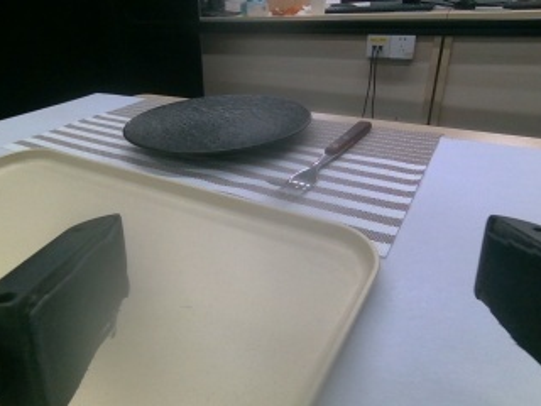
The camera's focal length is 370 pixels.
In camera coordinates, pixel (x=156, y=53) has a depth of 1203 mm.
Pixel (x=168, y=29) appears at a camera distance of 1236 mm.
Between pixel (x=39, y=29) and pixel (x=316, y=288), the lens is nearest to pixel (x=316, y=288).
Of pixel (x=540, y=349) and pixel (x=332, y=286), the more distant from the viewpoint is pixel (x=332, y=286).
